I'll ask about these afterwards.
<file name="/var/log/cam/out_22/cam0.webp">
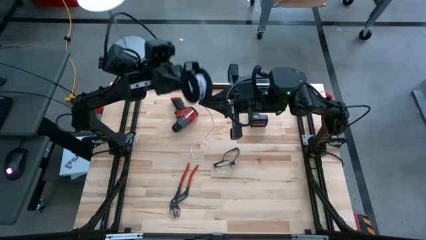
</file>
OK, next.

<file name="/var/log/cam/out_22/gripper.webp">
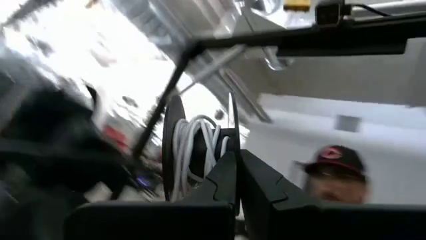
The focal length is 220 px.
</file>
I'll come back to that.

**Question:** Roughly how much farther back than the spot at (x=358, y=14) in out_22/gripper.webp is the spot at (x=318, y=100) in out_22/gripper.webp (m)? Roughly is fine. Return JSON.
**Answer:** {"estimate_m": 3.1}

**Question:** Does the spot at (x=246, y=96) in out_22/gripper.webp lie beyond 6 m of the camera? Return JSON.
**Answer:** {"estimate": false}

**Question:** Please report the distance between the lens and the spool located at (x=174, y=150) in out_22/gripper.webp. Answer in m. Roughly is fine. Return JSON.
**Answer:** {"estimate_m": 0.1}

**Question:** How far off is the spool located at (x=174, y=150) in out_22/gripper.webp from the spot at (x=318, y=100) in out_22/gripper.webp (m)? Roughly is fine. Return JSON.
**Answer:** {"estimate_m": 3.8}

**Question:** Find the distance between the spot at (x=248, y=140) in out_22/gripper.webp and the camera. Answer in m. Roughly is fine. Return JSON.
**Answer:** {"estimate_m": 3.9}

